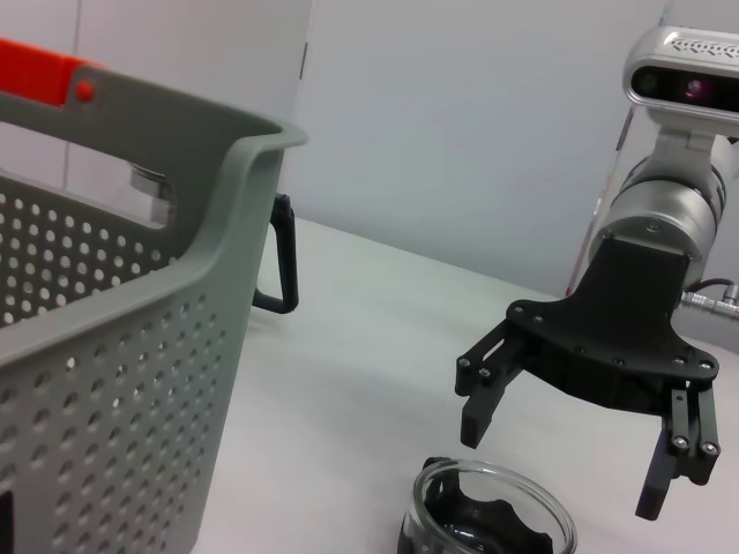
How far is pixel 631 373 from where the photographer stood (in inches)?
12.71

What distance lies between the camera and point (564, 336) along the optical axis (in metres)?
0.34

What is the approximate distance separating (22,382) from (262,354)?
1.194 ft

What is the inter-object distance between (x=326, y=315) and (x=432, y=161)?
13.18 inches

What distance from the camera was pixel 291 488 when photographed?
1.243ft

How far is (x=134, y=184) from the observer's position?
1.674ft

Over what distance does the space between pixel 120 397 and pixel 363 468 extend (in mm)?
233

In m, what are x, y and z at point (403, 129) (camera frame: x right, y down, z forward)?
(0.052, -0.188, 0.872)

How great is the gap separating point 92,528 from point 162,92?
0.18m

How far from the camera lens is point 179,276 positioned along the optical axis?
20.2 centimetres

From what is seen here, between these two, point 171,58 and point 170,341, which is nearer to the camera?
point 170,341

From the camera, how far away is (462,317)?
0.69 metres

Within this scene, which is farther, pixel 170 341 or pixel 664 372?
pixel 664 372

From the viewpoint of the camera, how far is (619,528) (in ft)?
1.36

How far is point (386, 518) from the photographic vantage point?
373 millimetres

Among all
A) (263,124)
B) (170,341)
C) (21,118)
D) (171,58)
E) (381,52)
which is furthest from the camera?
(381,52)

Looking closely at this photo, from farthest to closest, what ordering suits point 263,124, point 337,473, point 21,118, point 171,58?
point 171,58, point 337,473, point 21,118, point 263,124

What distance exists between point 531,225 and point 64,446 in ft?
2.47

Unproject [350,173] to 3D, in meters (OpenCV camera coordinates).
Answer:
(-0.014, -0.139, 0.904)

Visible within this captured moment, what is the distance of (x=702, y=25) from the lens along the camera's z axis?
77.0cm

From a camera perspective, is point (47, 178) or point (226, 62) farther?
point (226, 62)

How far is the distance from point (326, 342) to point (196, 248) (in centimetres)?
35.7

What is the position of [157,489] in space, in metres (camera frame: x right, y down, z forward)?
(-0.071, 0.073, 0.247)
